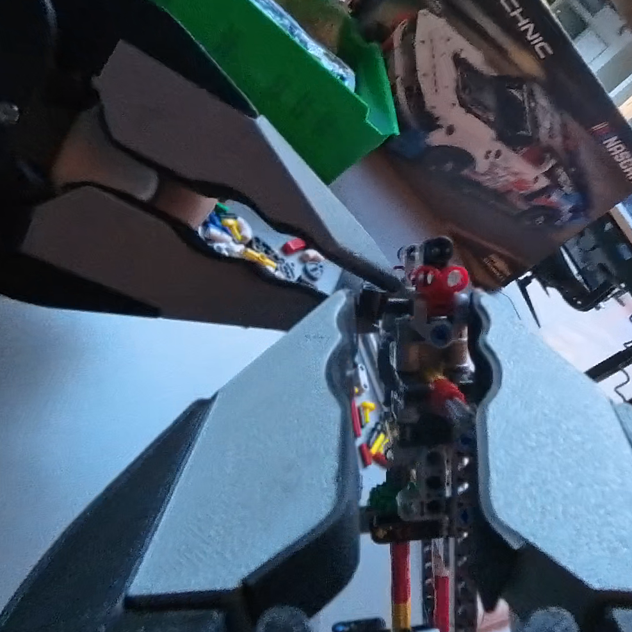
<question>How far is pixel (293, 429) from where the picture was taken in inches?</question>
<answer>3.5 inches.</answer>
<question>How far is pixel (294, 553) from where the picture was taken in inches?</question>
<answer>2.6 inches.</answer>
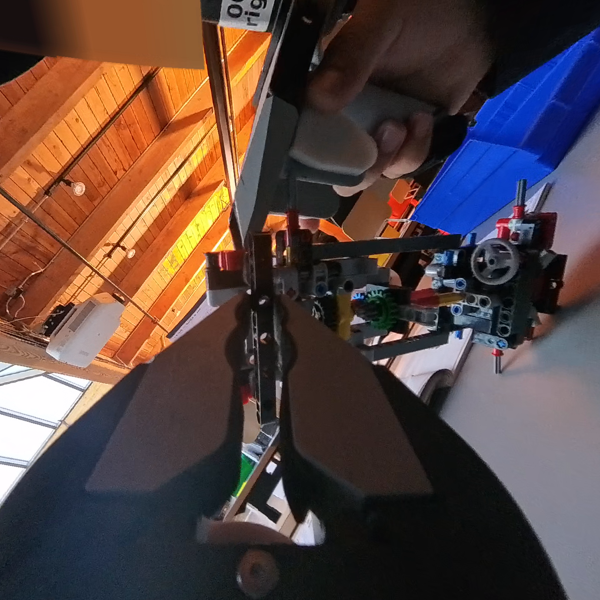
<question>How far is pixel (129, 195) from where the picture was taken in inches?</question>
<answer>144.5 inches.</answer>
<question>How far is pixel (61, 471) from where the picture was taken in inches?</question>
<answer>2.4 inches.</answer>
